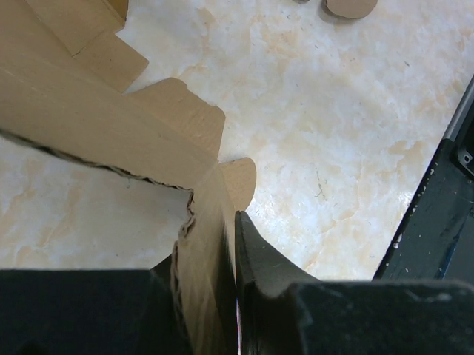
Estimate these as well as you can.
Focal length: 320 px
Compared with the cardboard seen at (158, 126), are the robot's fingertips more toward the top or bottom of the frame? bottom
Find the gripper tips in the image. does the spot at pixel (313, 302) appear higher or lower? lower
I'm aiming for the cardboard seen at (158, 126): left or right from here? left
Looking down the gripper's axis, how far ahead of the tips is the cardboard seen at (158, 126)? 11.6 cm
